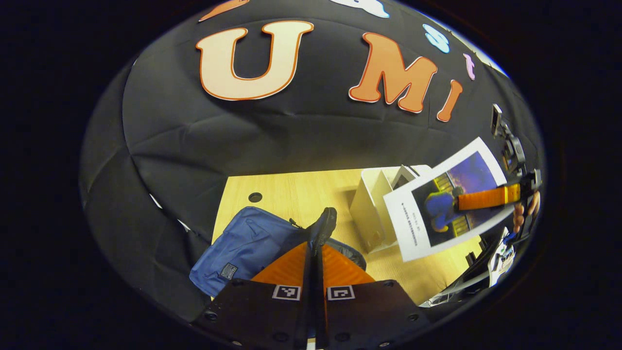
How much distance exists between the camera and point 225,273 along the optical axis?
243 mm

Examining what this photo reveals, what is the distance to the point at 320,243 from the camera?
0.13 meters

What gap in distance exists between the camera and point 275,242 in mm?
348

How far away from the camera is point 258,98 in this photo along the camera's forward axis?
388mm

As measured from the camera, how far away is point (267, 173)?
0.68 m

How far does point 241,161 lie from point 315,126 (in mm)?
331

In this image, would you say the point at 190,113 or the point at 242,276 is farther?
the point at 190,113

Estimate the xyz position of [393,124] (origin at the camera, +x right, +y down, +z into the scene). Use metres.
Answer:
(0.349, -0.251, 0.539)

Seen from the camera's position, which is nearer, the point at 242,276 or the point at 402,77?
the point at 242,276

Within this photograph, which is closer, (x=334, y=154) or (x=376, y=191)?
(x=376, y=191)

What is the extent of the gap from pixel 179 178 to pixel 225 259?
0.48 metres

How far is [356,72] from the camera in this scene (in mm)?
343

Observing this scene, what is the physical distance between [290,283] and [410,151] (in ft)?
2.86

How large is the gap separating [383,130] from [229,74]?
1.962 feet

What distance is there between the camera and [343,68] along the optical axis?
1.082 feet

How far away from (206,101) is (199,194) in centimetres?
47.7

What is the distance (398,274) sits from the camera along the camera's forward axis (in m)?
0.34

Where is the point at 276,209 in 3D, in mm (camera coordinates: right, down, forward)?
(-119, 129, 551)

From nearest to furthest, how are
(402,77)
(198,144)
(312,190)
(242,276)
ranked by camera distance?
(242,276) < (402,77) < (198,144) < (312,190)

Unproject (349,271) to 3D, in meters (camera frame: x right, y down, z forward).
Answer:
(0.027, 0.071, 0.084)

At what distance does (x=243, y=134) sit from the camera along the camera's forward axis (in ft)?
1.60

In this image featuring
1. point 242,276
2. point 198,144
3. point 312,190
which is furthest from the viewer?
point 312,190

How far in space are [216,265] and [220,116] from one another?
0.48m
